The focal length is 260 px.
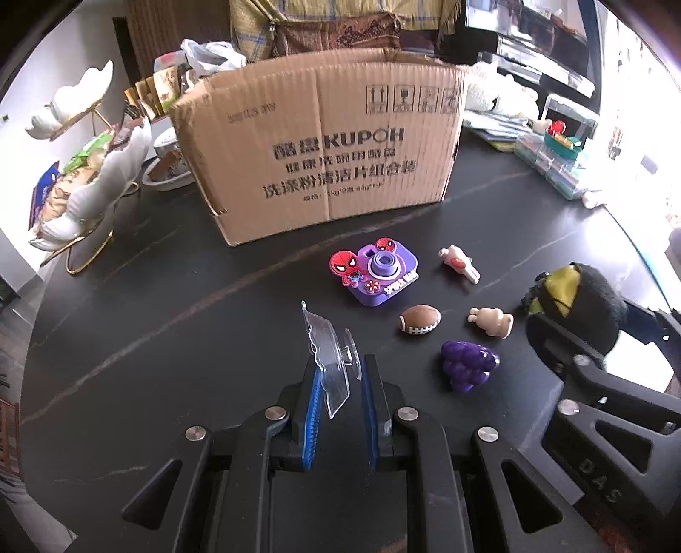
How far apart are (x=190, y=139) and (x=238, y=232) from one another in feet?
0.347

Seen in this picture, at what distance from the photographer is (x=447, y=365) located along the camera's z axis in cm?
15.4

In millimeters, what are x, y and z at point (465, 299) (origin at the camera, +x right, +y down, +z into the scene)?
(103, 3, 199)

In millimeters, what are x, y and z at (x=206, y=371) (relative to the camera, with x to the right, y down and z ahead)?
(-104, 59, 179)

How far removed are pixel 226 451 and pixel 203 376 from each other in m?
0.136

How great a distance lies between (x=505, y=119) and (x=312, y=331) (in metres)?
0.564

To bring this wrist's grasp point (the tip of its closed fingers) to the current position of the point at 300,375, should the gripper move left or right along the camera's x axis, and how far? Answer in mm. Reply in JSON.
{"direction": "left", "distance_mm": 28}

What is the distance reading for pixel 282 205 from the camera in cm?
22.1

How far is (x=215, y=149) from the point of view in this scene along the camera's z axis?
0.153m

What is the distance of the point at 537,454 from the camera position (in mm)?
125

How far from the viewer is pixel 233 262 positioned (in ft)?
0.772

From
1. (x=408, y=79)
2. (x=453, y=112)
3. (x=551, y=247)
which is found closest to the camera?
(x=408, y=79)

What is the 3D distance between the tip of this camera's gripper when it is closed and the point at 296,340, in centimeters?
6.8

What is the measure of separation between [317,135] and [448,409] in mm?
218

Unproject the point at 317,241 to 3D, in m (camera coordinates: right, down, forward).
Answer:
(-0.022, -0.051, 0.242)

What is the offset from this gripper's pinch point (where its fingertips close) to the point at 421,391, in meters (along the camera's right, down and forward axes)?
(0.055, 0.030, 0.034)

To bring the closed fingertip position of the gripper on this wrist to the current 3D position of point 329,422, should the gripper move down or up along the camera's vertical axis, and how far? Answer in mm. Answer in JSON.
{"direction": "down", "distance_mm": 48}

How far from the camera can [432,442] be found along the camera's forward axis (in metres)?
0.062

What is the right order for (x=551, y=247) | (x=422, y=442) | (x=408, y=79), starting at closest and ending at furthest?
(x=422, y=442) < (x=408, y=79) < (x=551, y=247)

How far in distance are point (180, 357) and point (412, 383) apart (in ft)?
0.601

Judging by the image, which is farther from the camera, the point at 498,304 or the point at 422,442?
the point at 498,304

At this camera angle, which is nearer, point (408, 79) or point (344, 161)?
point (408, 79)

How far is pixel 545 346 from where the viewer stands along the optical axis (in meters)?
0.094

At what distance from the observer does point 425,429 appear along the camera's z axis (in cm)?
6.9

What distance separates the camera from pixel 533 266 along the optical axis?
0.698 feet

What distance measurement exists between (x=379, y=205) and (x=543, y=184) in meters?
0.295
